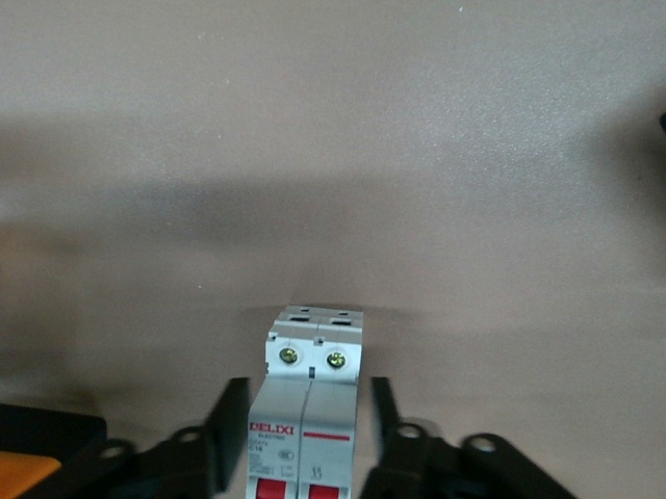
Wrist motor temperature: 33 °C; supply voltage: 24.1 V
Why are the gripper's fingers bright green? The gripper's fingers are not bright green; they are black.
Determine the additional camera distance of pixel (614, 73) over the circuit breaker at (310, 416). [centimeters] Leave out the unit. 2.6
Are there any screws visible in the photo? Yes, there are screws visible in the photo.
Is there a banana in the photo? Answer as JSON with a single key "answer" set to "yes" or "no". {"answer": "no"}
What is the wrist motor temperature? 33 °C
